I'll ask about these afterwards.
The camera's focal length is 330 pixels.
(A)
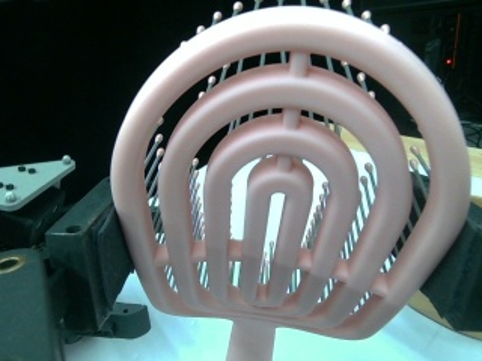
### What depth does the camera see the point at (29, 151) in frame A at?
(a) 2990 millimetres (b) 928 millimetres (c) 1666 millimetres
b

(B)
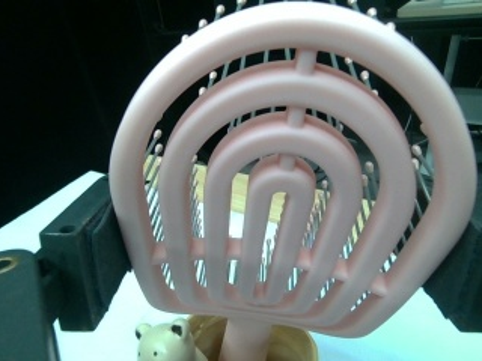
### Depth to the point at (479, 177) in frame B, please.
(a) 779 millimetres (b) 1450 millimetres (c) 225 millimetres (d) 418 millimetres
b

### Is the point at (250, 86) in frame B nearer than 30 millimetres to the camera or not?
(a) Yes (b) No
b

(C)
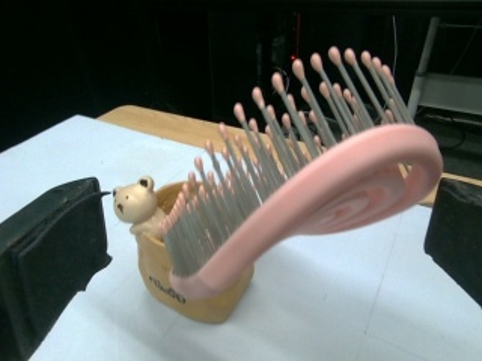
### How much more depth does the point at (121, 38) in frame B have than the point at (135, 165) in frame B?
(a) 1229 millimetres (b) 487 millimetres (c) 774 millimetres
a

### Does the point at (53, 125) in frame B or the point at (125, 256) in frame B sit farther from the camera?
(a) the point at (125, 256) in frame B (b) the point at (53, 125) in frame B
b

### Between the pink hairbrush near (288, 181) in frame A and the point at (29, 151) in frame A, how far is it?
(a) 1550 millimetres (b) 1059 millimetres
b

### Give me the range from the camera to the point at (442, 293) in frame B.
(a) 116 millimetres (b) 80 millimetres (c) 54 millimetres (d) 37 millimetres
b

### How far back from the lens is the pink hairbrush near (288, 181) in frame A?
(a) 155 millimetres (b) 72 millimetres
b

